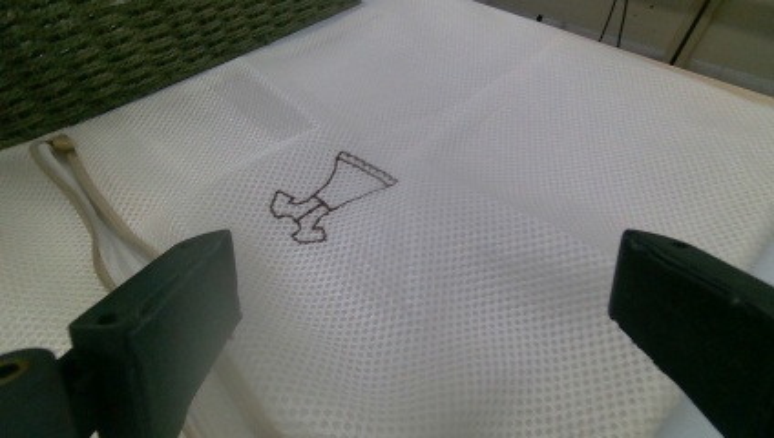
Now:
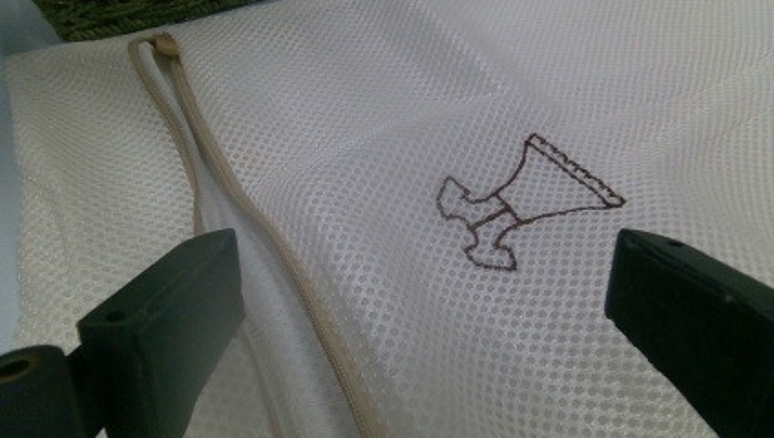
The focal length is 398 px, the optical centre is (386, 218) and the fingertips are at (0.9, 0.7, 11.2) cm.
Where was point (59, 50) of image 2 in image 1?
out of view
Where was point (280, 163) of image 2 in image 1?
[158, 207]
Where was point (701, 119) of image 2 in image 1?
[457, 122]
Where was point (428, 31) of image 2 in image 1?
[264, 96]
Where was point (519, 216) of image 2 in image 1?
[329, 206]
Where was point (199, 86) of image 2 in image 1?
[92, 167]
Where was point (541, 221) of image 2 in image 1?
[344, 206]
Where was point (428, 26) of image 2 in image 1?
[264, 92]
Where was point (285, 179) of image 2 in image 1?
[162, 216]
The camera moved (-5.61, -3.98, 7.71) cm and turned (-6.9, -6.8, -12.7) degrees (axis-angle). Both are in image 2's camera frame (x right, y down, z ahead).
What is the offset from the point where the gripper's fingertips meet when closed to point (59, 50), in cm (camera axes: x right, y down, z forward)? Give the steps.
Match in image 1: out of view, so can't triangulate
Depth ≈ 20.3 cm
Right of the camera ≈ -16.8 cm
Down from the camera ≈ -8.7 cm
Offset = (right, down, depth) - fingertips = (-16.8, -8.7, 20.3) - (0.9, 0.7, 11.2) = (-17.7, -9.4, 9.1) cm
Is that point where the fingertips would close? no
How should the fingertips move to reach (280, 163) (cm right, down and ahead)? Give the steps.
Match in image 1: (158, 207)
Lens distortion: small
With the camera's turn undone = (158, 207) rotated by (6.9, 6.8, 12.7) degrees = (226, 118)
Disparity in x = 226 - 280 = -54 px
Pixels from centre = 226 - 386 = -160 px
Depth = (focal length * move right - pixels from centre * move ahead) / disparity = (398 * (-5.61) - (-160) * 7.71) / (-54) = (-2232.78 - (-1233.6)) / (-54) = -999.18 / (-54) = 18.5 cm
Right of the camera = (x - centre x) * depth / focal length = (280 - 386) * 18.5 / 398 = -4.9 cm
Down from the camera = (y - centre y) * depth / focal length = (163 - 218) * 18.5 / 398 = -2.6 cm
Offset = (right, down, depth) - fingertips = (-4.9, -2.6, 18.5) - (0.9, 0.7, 11.2) = (-5.8, -3.3, 7.3) cm
Is that point where the fingertips would close? no
